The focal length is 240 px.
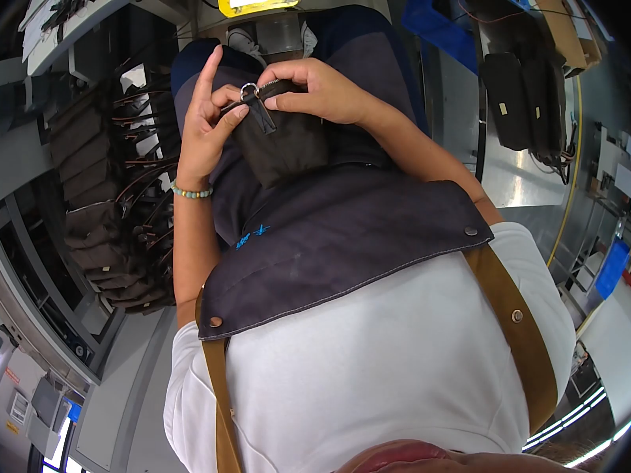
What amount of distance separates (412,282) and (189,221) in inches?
10.66

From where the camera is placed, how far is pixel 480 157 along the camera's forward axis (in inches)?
19.14

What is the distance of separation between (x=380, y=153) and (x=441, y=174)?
0.10 metres

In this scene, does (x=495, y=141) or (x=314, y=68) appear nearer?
(x=314, y=68)

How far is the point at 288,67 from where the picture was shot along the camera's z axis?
0.666 ft

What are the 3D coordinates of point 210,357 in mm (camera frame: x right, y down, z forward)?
(-80, 92, 156)

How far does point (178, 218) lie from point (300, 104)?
212 mm

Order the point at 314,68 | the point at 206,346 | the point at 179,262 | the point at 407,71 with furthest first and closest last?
the point at 407,71, the point at 179,262, the point at 314,68, the point at 206,346

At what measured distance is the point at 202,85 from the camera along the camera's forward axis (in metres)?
0.20

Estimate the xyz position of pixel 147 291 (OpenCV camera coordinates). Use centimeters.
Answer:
(-45.0, 14.5, 52.6)

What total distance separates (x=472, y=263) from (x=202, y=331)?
0.22 m

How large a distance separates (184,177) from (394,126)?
25.4cm

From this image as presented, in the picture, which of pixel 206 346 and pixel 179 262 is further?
pixel 179 262

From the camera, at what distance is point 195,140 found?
9.04 inches

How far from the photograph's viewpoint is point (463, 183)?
0.915 feet

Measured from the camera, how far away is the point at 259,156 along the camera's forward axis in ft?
0.87

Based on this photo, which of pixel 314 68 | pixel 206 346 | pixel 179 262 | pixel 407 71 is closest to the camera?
pixel 206 346

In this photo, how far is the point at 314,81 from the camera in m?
0.21

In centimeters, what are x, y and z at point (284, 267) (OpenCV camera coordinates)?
(-2.4, 2.4, 18.8)

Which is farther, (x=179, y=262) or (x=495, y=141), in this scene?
(x=495, y=141)

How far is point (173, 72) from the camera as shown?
314 millimetres

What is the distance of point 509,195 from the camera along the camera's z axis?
0.53m

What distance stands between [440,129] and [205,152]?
3.858 ft
